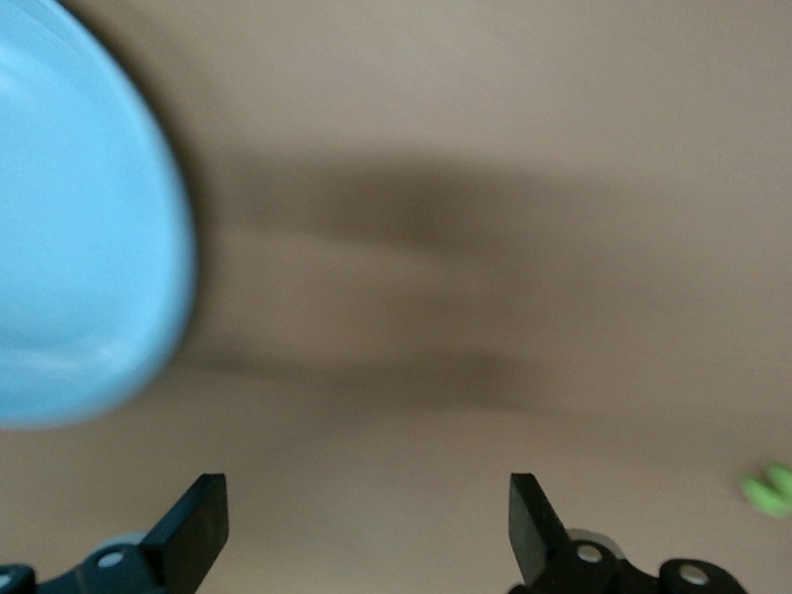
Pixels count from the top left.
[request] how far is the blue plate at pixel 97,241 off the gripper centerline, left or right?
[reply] Looks like 124 mm to the left.
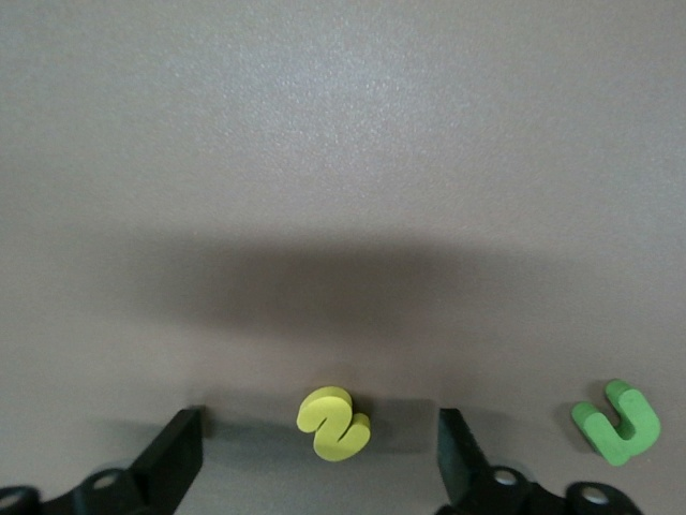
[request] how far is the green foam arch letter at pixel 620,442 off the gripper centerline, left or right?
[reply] Looks like 107 mm to the right.
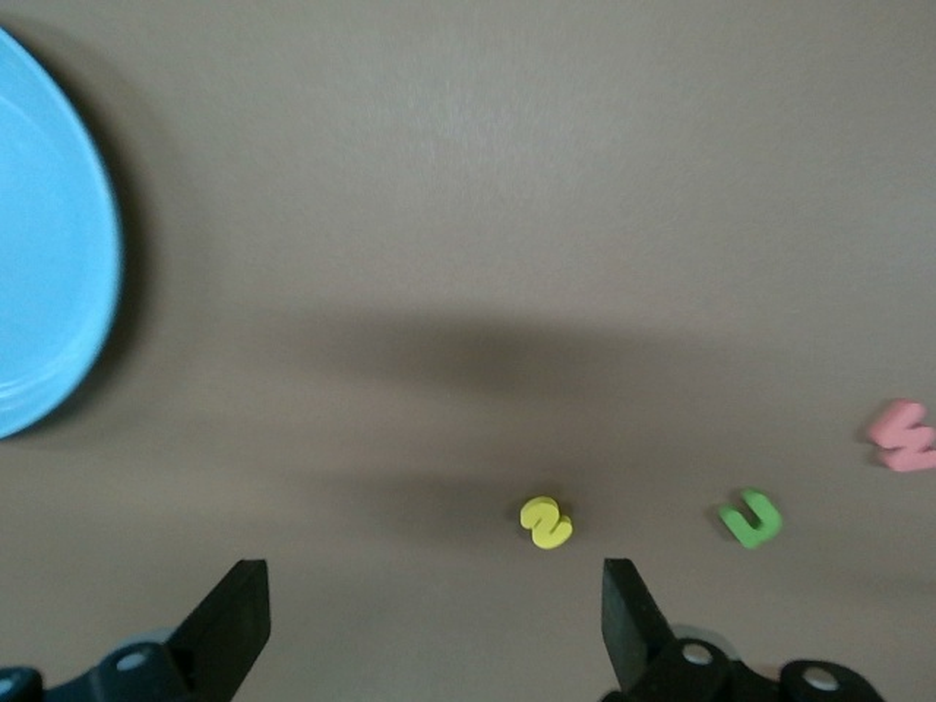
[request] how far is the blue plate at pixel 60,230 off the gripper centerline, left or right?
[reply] Looks like 174 mm to the left.
